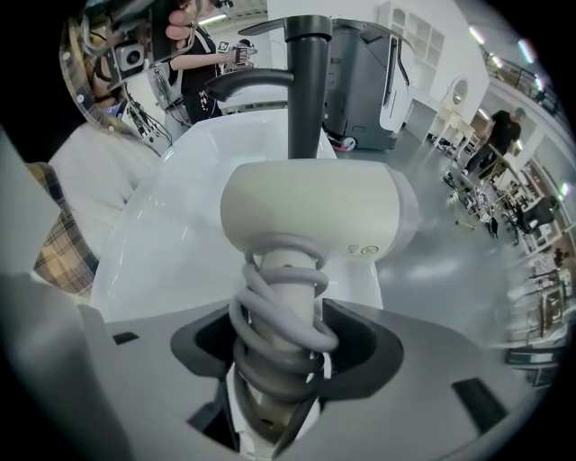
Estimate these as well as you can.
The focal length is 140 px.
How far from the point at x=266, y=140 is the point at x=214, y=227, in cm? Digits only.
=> 27.6
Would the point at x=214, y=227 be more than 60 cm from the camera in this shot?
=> no
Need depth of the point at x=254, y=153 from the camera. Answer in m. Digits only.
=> 0.361
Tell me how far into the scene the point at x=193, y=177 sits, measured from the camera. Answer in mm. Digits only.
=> 304
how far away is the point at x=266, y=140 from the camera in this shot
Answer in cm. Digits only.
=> 33.9
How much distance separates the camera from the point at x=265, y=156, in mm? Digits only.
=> 359
